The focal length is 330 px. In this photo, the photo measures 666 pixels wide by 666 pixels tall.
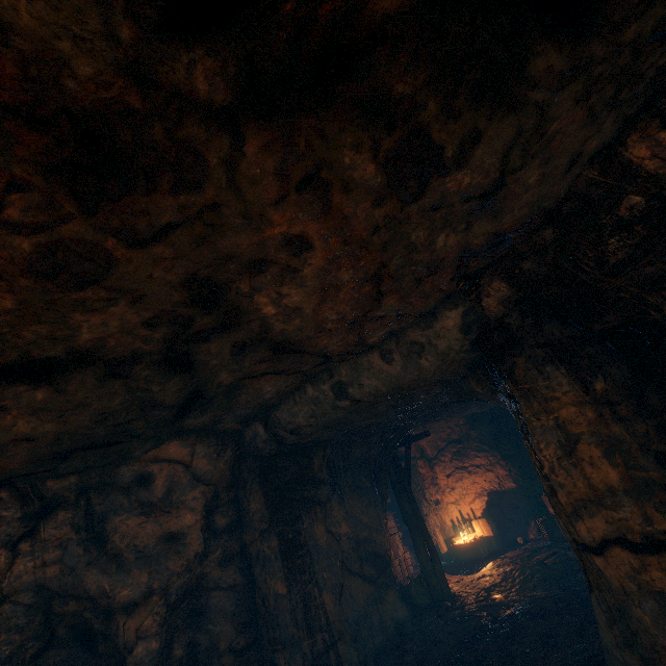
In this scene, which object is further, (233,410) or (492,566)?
(492,566)

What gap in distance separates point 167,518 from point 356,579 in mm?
4666

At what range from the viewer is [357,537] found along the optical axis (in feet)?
27.7

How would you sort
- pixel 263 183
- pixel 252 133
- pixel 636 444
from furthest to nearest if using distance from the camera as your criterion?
1. pixel 636 444
2. pixel 263 183
3. pixel 252 133

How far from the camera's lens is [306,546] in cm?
708

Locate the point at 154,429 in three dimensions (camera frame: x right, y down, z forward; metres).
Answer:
(-2.88, 1.55, 5.37)

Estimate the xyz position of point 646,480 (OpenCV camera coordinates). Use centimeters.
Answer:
(341, 160, 362)

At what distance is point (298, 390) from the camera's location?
679 centimetres

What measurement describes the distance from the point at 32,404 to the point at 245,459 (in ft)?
16.2

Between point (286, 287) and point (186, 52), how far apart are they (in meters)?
2.36

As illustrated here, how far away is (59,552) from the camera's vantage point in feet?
18.0

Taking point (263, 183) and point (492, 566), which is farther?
point (492, 566)

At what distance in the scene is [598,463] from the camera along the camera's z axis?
378 centimetres

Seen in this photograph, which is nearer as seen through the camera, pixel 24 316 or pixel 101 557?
pixel 24 316

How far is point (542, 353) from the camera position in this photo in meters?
4.34

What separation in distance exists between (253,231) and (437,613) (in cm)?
1044

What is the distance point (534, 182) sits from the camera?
134 inches

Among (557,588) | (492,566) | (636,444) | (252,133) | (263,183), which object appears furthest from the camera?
(492,566)

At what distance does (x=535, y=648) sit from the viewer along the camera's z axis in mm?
5570

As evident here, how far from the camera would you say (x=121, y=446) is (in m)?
5.23

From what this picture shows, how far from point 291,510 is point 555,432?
557cm

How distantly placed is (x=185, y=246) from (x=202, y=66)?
130 cm

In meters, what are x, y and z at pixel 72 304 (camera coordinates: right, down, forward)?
(-2.06, -0.23, 2.63)
